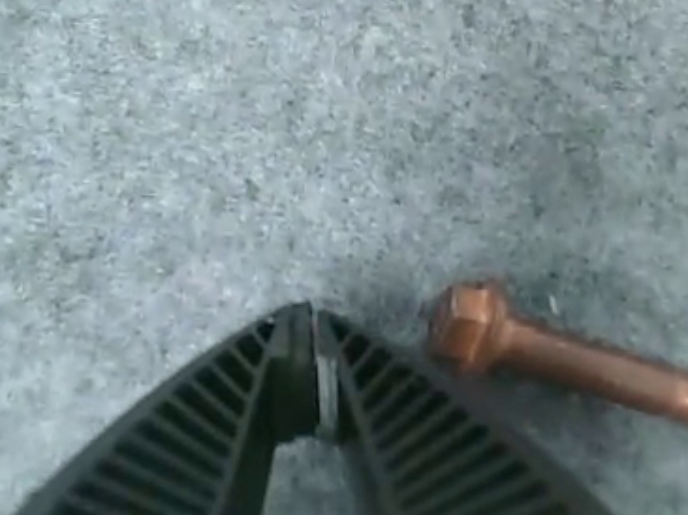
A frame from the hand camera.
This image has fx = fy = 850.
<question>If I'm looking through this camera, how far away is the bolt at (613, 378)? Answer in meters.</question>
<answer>0.158</answer>
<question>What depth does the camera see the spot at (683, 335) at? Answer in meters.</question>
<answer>0.172</answer>
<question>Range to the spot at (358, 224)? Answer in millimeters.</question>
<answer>173</answer>
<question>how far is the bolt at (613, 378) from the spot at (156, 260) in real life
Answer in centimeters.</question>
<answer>8.9</answer>
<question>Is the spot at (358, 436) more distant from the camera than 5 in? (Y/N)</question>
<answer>N</answer>
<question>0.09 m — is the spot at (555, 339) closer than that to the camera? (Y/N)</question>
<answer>N</answer>
